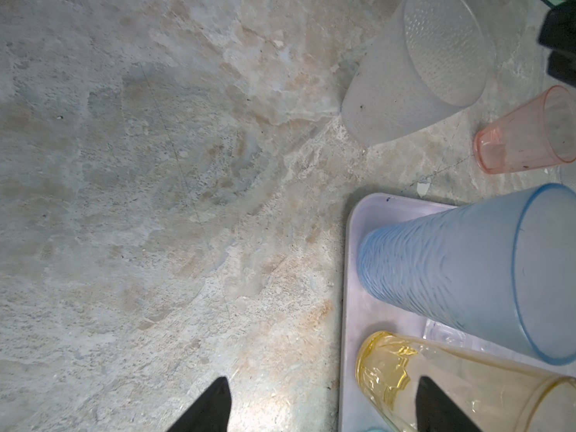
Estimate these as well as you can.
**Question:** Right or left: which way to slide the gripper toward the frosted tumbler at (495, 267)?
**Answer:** right

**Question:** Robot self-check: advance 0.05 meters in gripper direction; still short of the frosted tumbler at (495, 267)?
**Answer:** no

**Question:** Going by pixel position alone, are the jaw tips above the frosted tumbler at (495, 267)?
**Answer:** no

